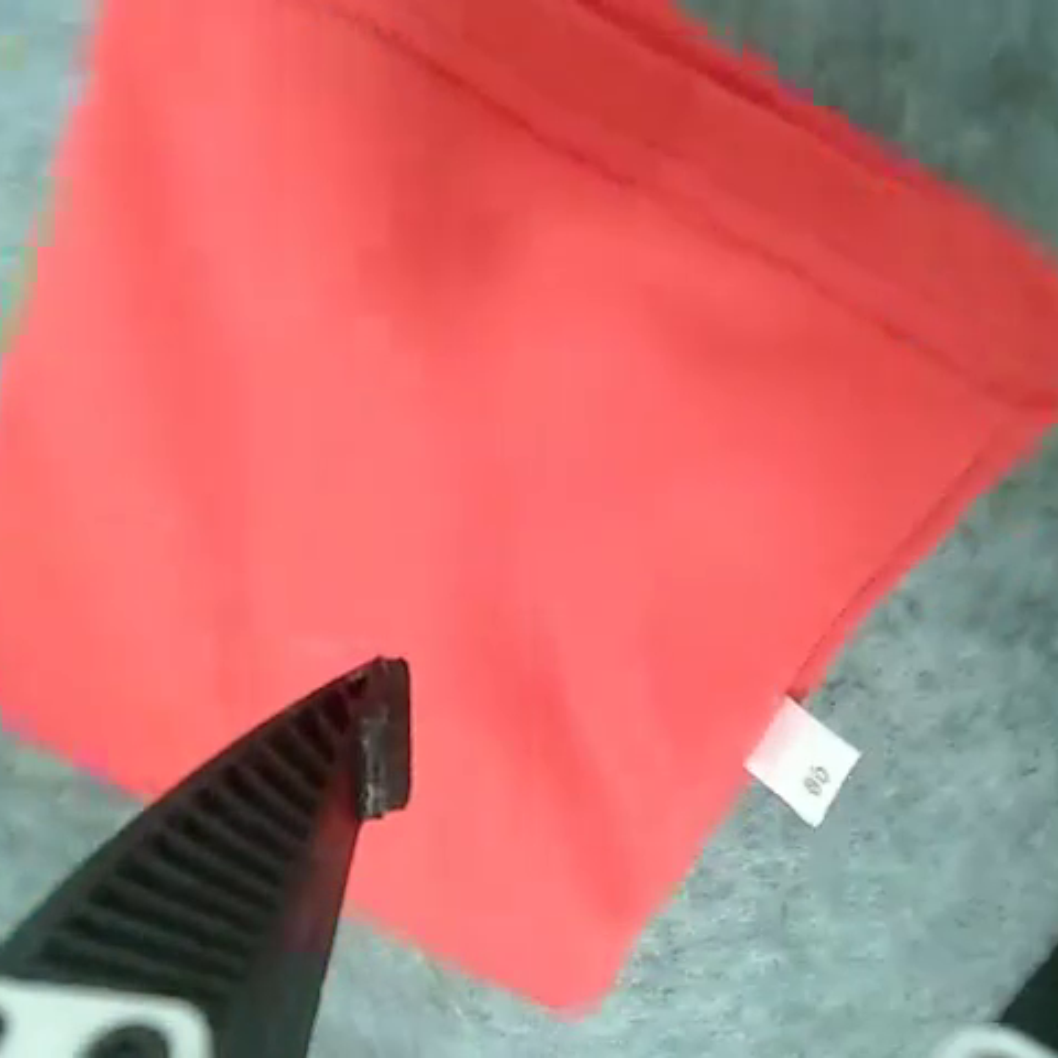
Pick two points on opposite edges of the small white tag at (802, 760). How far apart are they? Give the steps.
Actual size ≈ 1.8 cm
Edge pixels: (775, 795), (828, 730)
Size in pixels = sqrt((828 - 775)^2 + (795 - 730)^2) = 84 px
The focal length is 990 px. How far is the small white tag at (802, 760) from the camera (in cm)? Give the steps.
Depth = focal length * actual size / size in pixels = 990 * 1.8 / 84 = 21.2 cm
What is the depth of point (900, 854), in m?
0.213
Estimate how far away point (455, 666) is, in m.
0.201
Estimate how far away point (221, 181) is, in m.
0.170
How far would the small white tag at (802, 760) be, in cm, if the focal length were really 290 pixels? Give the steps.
Depth = focal length * actual size / size in pixels = 290 * 1.8 / 84 = 6.2 cm
